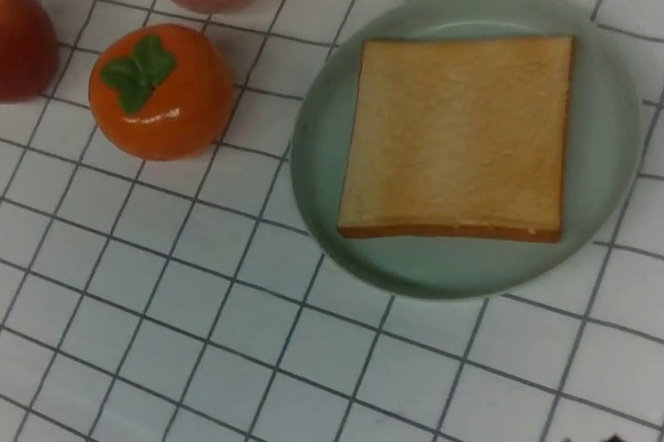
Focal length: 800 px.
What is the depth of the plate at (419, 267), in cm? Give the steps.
Actual size ≈ 18.5 cm
Opposite edges: (291, 144), (640, 144)
Apparent size = 640 − 291 = 349 px
Depth = focal length × actual size / apparent size = 800 × 18.5 / 349 = 42.4 cm
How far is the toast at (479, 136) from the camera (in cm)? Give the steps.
Actual size ≈ 10.9 cm
Opposite edges: (353, 134), (565, 139)
Apparent size = √((565 − 353)² + (139 − 134)²) = 212 px
Depth = focal length × actual size / apparent size = 800 × 10.9 / 212 = 41.1 cm
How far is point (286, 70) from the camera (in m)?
0.506
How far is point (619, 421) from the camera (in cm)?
37.9
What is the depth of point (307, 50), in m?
0.505
